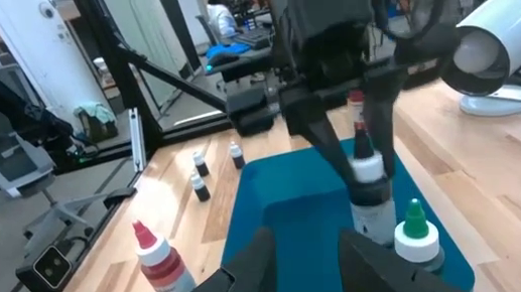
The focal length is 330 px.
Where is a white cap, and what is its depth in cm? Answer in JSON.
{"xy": [417, 251], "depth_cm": 20.8}
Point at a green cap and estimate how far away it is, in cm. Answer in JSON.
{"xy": [414, 228], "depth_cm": 20.8}
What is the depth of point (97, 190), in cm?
292.5
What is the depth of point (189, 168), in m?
0.648
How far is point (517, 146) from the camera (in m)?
0.427
